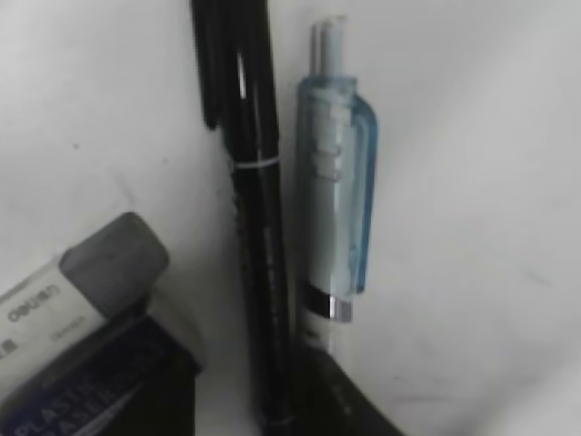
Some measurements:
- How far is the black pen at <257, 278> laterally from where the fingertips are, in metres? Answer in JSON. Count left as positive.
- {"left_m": -0.002}
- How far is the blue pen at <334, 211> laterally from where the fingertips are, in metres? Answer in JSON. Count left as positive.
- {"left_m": -0.018}
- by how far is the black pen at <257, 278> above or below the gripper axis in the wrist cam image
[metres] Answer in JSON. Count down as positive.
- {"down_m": -0.029}
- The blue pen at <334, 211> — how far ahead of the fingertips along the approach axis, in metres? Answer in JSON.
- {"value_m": 0.009}
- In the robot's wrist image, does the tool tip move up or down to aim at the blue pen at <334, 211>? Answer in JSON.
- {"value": "up"}
